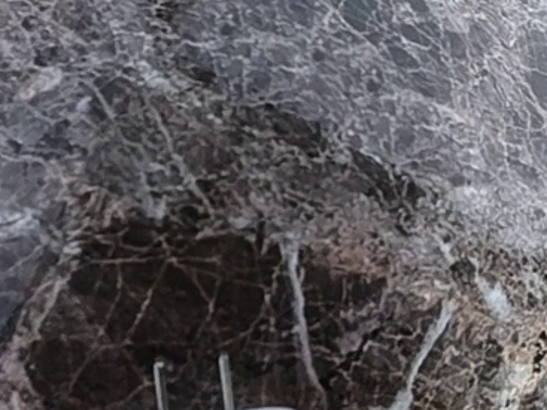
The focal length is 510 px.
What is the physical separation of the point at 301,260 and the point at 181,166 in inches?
1.38

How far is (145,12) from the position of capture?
120mm

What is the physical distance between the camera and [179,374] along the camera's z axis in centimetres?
10.7

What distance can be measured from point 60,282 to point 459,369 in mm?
100

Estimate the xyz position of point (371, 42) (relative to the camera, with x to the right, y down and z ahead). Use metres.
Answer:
(0.027, -0.043, 0.132)

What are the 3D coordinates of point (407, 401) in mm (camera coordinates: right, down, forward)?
(34, 48, 117)

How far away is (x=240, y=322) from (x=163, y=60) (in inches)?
2.54

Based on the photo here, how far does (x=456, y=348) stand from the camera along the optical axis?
123 mm

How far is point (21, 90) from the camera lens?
11.0 cm

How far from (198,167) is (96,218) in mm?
26

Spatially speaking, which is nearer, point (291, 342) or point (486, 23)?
point (291, 342)

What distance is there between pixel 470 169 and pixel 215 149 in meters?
0.069

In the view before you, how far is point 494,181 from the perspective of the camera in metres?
0.133

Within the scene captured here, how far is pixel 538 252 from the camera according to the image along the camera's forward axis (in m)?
0.133

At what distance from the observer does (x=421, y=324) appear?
0.398ft

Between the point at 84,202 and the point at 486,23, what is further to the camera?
the point at 486,23

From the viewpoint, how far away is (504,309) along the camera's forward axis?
0.418ft

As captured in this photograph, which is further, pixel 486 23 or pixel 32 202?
pixel 486 23

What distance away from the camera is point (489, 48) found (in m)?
0.142

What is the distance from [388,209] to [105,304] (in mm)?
70

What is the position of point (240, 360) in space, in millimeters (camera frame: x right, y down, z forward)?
(-7, 34, 110)
